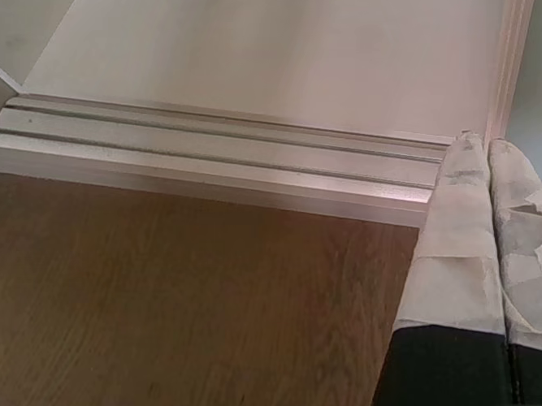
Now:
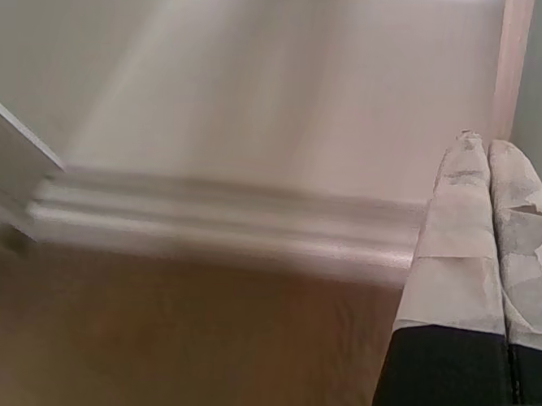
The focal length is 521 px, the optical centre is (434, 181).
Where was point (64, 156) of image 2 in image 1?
[22, 81]
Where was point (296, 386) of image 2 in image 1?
[281, 330]
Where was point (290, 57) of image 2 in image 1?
out of view
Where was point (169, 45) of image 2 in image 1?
out of view
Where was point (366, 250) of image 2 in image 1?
[356, 186]
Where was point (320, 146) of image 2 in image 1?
[307, 73]
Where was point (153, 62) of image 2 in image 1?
out of view
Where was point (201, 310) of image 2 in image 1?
[180, 250]
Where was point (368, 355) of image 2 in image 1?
[359, 298]
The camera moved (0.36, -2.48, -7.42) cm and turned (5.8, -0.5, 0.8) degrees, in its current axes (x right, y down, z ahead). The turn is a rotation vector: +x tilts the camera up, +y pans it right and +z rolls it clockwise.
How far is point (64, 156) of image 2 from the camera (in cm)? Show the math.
In image 1: (22, 81)
Lens distortion: too large to triangulate
Depth by eye ≈ 91.0 cm
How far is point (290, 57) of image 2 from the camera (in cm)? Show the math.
In image 1: out of view, so can't triangulate
Depth by eye ≈ 105.4 cm
